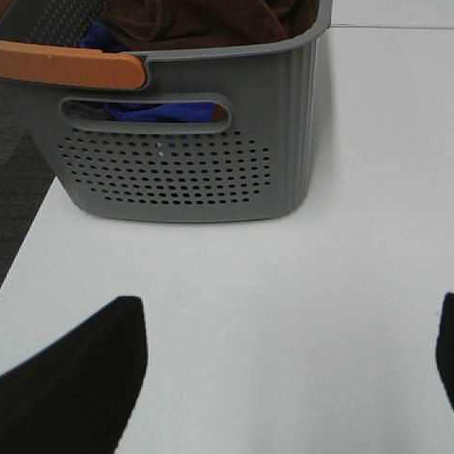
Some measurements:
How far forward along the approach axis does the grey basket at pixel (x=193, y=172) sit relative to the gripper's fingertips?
10.8 in
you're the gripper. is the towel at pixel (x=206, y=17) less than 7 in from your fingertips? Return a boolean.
false
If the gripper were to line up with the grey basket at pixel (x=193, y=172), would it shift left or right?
left
